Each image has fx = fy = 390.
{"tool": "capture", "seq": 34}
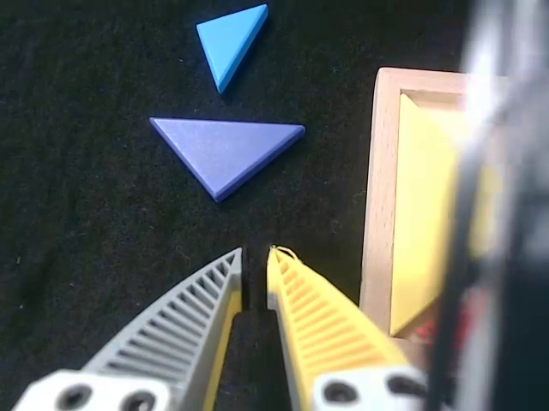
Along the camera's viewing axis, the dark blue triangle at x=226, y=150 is 157 mm out.
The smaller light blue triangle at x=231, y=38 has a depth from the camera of 174 mm.
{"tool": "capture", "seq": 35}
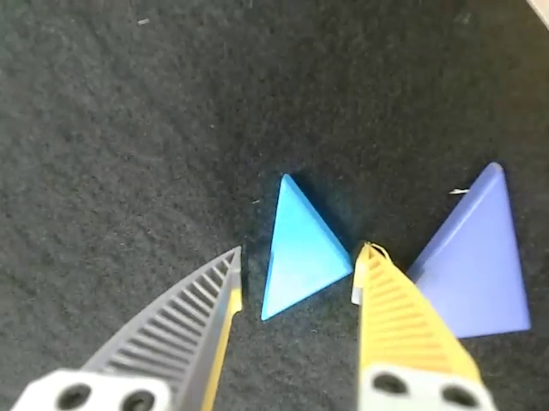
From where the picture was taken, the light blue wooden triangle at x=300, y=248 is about 110 mm away.
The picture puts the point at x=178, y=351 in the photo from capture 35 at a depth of 84 mm.
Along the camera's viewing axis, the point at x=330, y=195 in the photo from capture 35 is 109 mm out.
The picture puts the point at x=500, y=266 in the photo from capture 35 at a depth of 102 mm.
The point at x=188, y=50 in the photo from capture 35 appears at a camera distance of 104 mm.
